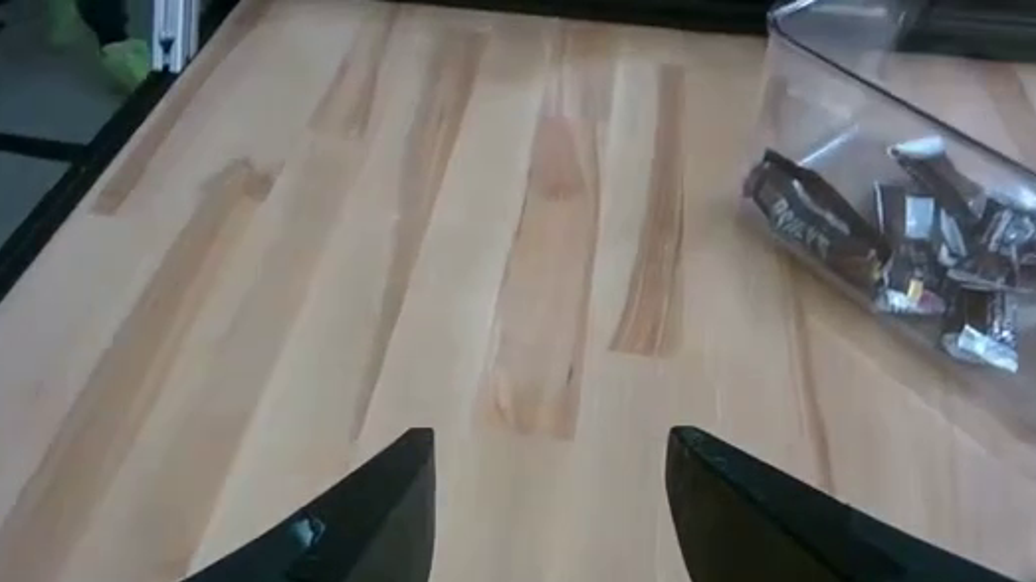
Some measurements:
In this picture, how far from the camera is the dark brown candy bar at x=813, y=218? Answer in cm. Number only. 30.7
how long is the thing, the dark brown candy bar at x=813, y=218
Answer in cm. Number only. 7.7
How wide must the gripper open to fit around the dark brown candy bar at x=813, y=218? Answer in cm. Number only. 2.9
